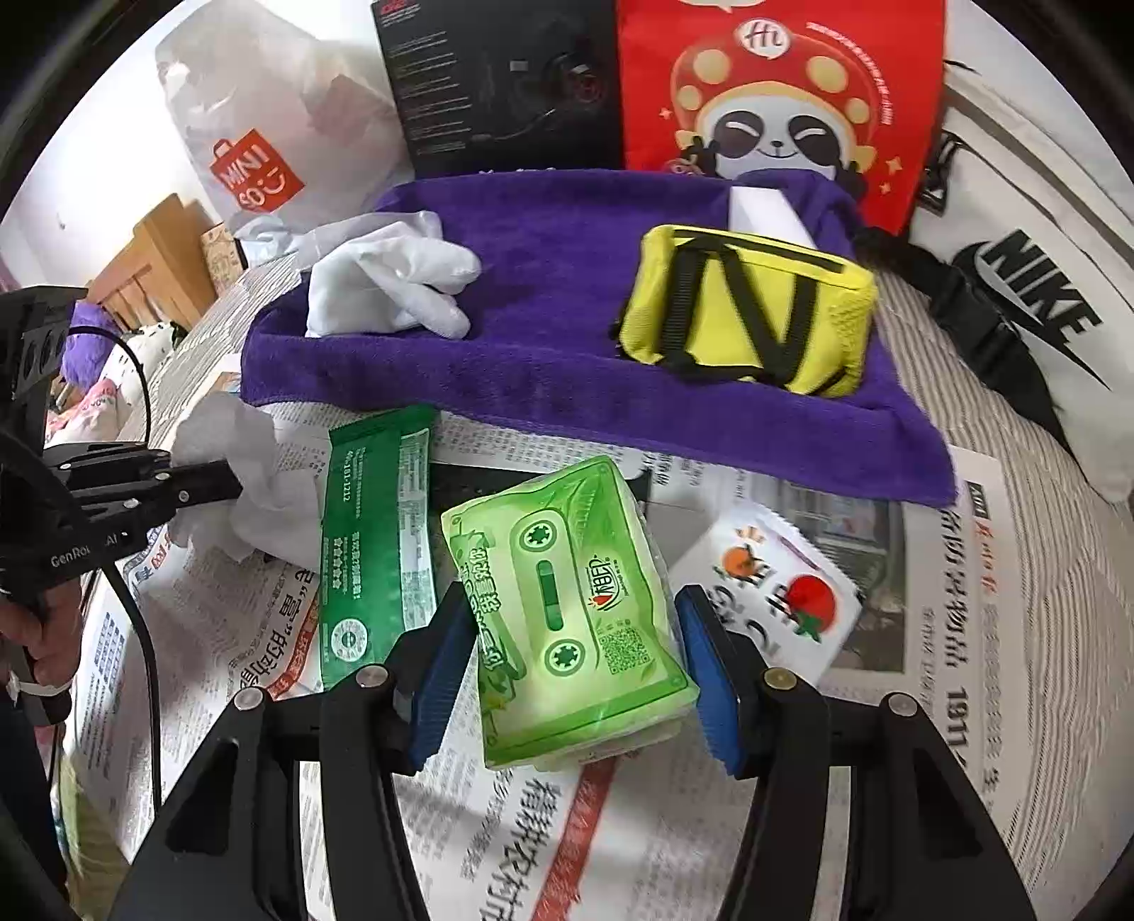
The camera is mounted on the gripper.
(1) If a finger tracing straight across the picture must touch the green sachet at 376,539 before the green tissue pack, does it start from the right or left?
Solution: Left.
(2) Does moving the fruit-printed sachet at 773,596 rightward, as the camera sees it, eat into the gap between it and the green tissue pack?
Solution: No.
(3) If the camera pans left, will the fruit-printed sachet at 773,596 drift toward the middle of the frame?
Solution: No.
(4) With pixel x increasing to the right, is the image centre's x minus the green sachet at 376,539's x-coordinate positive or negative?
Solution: Positive.
